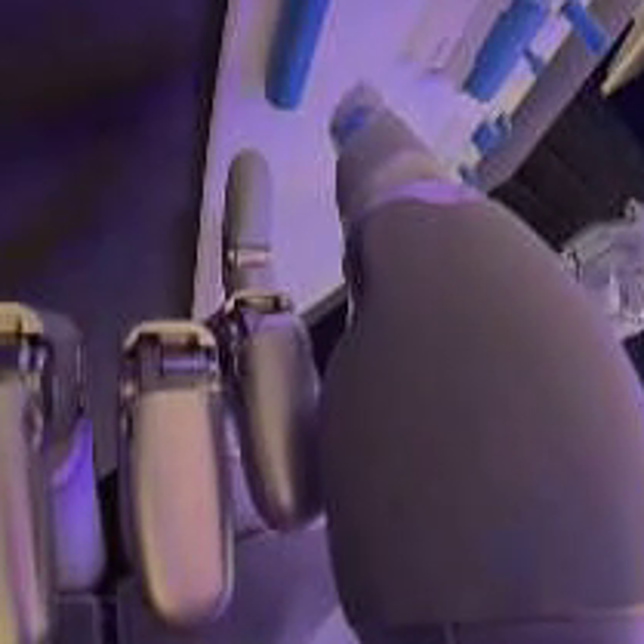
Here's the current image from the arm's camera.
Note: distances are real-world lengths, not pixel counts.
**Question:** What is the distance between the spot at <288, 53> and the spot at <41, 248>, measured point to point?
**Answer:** Around 99 millimeters, point to point.

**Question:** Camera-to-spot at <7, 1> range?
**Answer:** I'd say 66 millimeters.

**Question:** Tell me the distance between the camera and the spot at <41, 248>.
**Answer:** About 126 millimeters from the camera.

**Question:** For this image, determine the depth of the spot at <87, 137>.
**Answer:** 109 millimeters.

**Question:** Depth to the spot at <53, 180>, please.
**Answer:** I'd estimate 111 millimeters.

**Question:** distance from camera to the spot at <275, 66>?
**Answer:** I'd say 122 millimeters.

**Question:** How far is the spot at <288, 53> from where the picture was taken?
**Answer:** 117 millimeters or so.

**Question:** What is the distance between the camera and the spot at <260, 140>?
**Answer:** It's 161 millimeters away.

